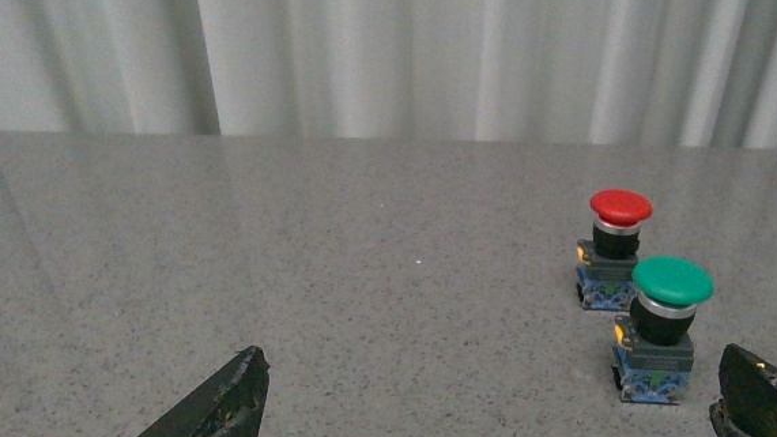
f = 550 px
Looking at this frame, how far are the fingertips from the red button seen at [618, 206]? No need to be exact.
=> Distance is 27 cm.
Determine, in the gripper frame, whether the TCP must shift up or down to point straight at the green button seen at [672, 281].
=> It's down in the gripper's frame.
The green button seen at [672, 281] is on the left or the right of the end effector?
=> That's right.
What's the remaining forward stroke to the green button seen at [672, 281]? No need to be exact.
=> That'd be 14 cm.
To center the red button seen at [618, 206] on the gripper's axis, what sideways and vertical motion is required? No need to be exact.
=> Move 11 cm right and 8 cm down.
